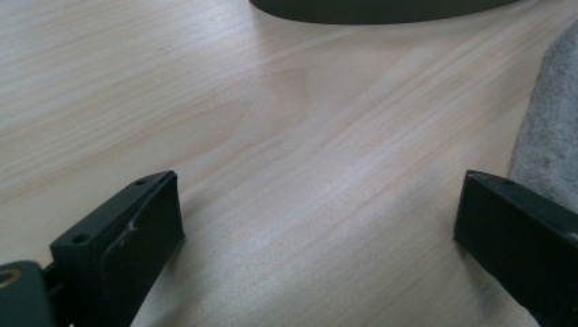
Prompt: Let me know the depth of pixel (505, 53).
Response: Roughly 5.4 inches.

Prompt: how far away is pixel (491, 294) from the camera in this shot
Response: Roughly 3.6 inches.

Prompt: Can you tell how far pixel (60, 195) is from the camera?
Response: Roughly 4.1 inches.

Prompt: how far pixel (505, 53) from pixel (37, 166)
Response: Roughly 8.0 inches.

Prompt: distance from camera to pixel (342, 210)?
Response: Roughly 4.0 inches.

